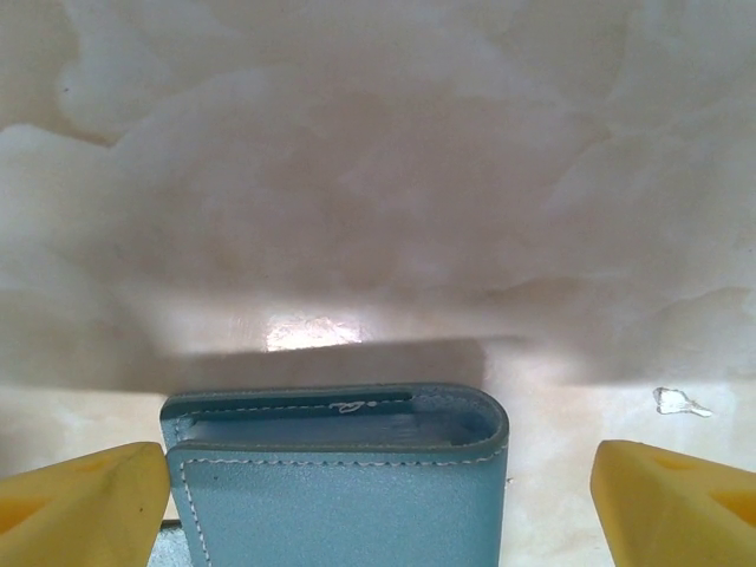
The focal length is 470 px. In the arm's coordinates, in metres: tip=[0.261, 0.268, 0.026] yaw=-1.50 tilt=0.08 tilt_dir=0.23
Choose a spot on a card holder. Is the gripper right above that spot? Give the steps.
Card holder: pixel (360, 475)
Where the gripper would land: (381, 464)
Error right in the image: about -0.004 m
Error up in the image: about -0.002 m
Image right, in the arm's axes = (cos(yaw), sin(yaw)) = (cos(-1.50), sin(-1.50)) = (0.071, -0.997)
Image up, in the arm's axes = (-sin(yaw), cos(yaw)) = (0.997, 0.071)
Move = error right * image right + error up * image up = -0.004 * (0.071, -0.997) + (-0.002) * (0.997, 0.071) = (-0.002, 0.004) m
Goal = tip + move = (0.261, 0.268) + (-0.002, 0.004) = (0.259, 0.272) m
Distance to move = sqrt((-0.002)^2 + 0.004^2) = 0.004 m
Lined up (within 0.02 m)? 0.004 < 0.02, so yes
